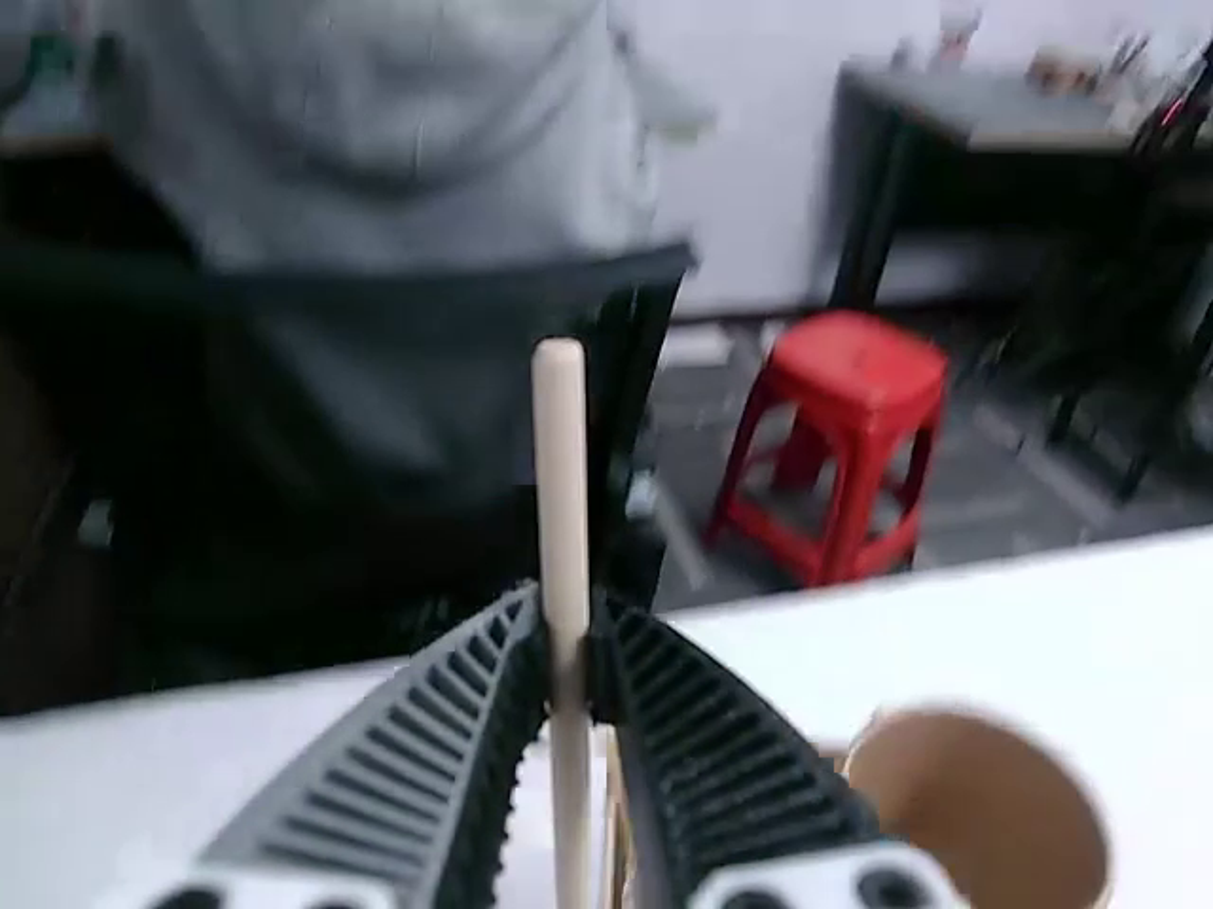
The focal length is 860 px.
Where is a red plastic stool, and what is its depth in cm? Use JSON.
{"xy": [832, 438], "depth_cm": 140.0}
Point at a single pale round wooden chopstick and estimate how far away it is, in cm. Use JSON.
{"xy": [558, 438], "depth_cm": 12.2}
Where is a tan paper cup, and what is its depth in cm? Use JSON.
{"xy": [986, 803], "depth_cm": 26.7}
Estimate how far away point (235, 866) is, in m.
0.081
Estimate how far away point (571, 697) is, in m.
0.132
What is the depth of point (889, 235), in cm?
221.8
